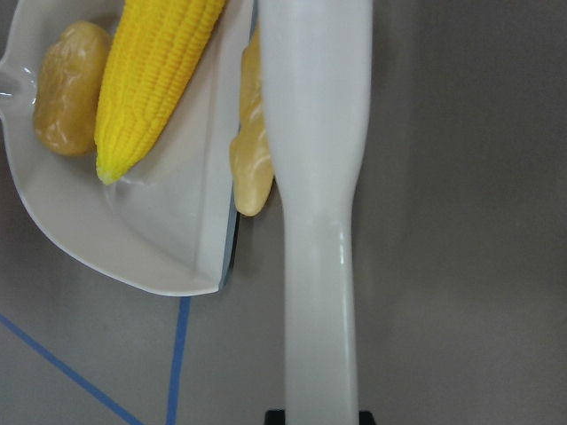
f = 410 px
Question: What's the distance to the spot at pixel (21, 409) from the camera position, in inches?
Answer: 18.4 inches from the camera.

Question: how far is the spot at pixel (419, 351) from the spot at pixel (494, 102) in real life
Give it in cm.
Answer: Just about 12.7 centimeters.

